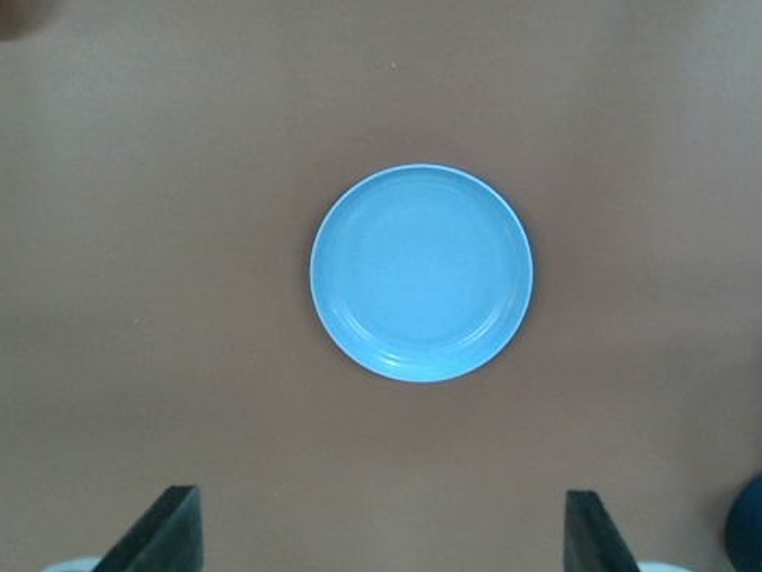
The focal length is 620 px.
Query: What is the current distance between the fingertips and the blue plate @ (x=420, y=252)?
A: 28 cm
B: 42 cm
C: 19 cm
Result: B
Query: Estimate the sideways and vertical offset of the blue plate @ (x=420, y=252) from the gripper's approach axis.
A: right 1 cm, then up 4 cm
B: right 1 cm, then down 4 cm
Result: A
